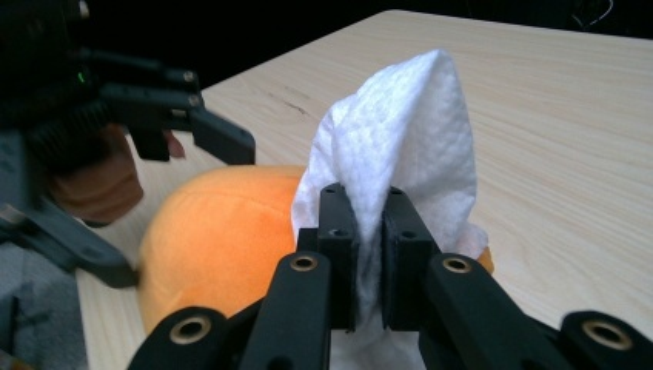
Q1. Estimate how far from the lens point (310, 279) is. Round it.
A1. 0.06 m

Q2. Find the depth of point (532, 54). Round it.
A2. 0.40 m

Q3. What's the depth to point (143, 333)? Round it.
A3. 0.21 m

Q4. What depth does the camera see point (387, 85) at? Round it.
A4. 0.09 m

